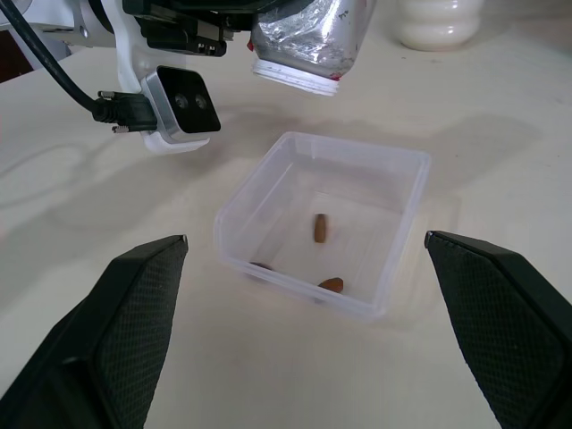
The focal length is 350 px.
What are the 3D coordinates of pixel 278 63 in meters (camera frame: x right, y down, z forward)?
(0.001, -0.070, 0.167)

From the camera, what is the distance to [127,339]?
0.065m

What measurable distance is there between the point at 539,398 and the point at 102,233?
0.280 metres

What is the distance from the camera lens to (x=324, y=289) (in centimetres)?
18.8

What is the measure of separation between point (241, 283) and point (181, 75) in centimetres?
13.1

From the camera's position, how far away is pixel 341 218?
250 mm

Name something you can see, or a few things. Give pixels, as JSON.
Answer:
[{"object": "clear plastic box", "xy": [393, 224]}]

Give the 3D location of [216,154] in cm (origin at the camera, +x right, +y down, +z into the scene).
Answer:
(-5.6, -5.4, 32.6)

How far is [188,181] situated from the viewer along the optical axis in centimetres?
30.4

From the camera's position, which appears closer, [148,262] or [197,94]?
[148,262]

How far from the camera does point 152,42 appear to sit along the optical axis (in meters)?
0.186

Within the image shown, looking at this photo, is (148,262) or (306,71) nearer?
(148,262)

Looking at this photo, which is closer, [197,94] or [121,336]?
[121,336]

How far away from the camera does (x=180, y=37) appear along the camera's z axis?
0.182 metres

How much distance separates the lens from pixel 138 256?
79mm

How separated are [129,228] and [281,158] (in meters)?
0.129

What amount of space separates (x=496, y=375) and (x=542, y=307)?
0.75 inches

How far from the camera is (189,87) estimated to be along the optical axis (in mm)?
213
